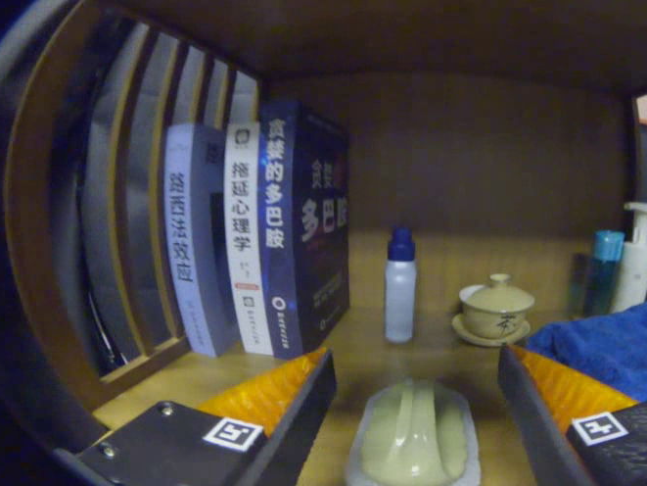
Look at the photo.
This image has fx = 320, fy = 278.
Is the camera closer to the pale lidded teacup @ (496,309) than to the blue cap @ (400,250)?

Yes.

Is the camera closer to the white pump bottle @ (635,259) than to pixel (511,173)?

Yes.

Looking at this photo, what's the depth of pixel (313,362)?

14.0 cm.

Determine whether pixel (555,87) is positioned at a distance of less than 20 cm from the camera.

No.

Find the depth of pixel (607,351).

14.9 cm.

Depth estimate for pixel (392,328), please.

32.1 cm.

